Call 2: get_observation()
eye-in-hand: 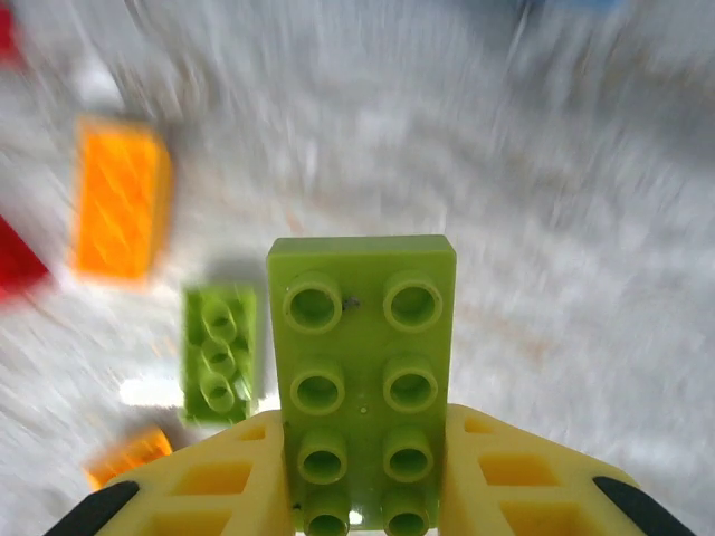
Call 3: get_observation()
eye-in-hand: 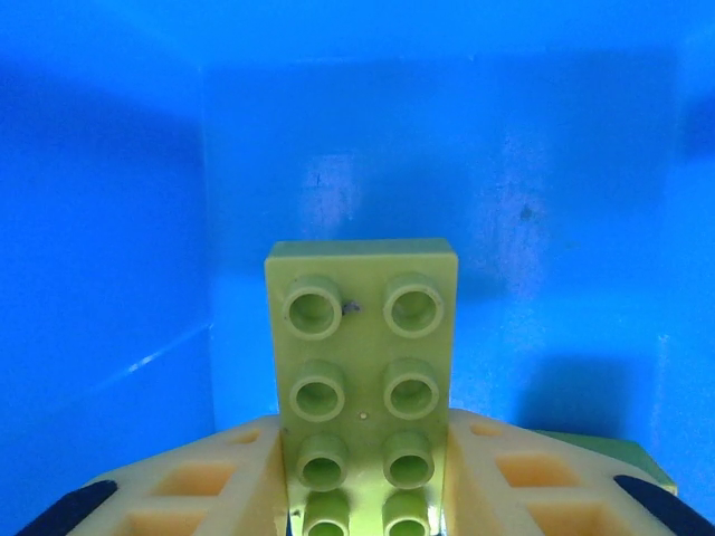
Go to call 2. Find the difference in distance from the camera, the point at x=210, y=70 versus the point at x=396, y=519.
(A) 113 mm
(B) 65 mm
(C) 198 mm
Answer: (A)
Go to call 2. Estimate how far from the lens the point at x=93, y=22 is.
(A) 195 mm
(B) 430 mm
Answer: (A)
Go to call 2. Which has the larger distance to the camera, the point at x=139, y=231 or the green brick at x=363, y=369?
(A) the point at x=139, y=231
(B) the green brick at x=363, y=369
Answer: (A)
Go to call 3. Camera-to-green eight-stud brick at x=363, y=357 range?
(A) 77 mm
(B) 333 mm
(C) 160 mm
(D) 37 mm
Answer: (A)
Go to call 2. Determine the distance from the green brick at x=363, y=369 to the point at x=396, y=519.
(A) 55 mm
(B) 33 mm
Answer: (B)
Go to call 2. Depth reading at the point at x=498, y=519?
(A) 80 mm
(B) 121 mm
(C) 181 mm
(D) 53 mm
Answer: (D)
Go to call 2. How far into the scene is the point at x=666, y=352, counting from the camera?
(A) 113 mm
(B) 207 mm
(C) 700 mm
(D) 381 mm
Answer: (B)
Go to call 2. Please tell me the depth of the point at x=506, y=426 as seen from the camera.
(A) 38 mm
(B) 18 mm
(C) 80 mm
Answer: (C)
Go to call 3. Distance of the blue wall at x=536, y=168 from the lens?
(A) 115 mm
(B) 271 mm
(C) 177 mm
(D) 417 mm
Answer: (A)
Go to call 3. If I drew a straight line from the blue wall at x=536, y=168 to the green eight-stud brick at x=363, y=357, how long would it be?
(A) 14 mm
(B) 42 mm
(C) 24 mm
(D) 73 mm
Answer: (D)
